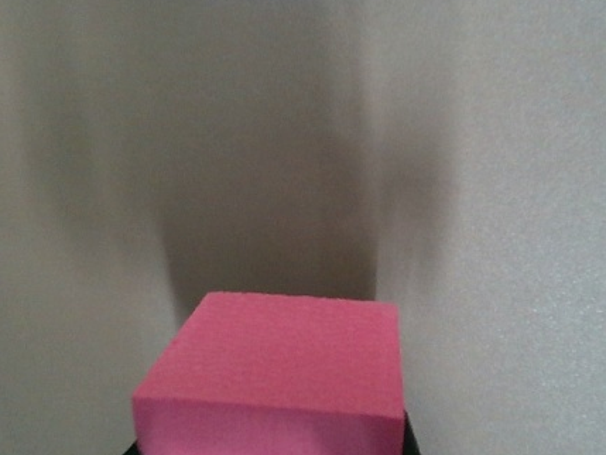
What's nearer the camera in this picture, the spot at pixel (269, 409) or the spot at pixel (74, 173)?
the spot at pixel (269, 409)
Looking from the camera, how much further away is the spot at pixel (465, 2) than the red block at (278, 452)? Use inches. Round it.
approximately 2 inches
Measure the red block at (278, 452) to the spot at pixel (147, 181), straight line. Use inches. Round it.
approximately 5 inches
